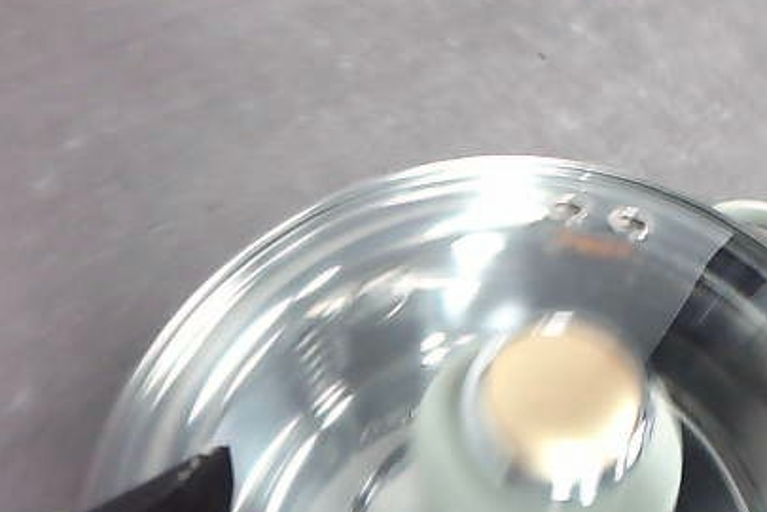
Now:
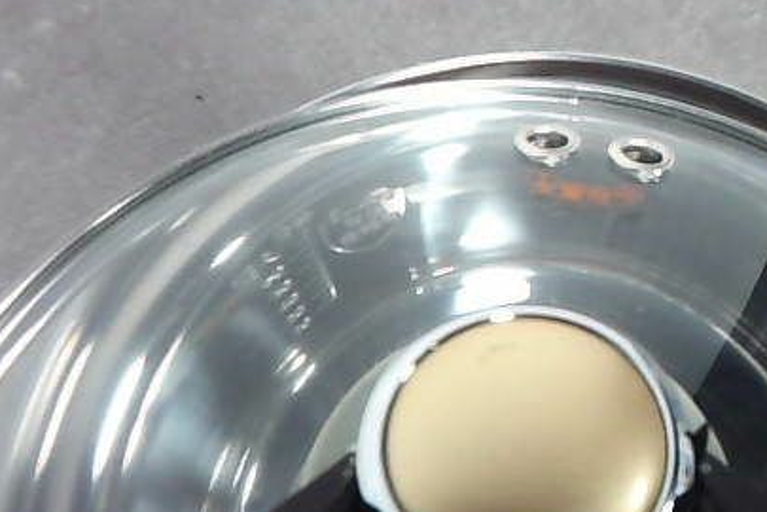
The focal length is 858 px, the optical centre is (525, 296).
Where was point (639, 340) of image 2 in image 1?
hidden
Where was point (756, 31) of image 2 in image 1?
[683, 169]
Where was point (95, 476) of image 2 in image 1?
hidden
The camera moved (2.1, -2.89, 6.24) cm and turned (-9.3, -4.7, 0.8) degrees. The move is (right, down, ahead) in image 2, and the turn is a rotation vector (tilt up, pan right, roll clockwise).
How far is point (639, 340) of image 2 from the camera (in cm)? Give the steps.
Match in image 1: hidden, so can't triangulate
Depth by eye ~ 18.8 cm
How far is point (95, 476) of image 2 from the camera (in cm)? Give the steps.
Match in image 1: hidden, so can't triangulate
Depth by eye ~ 16.4 cm
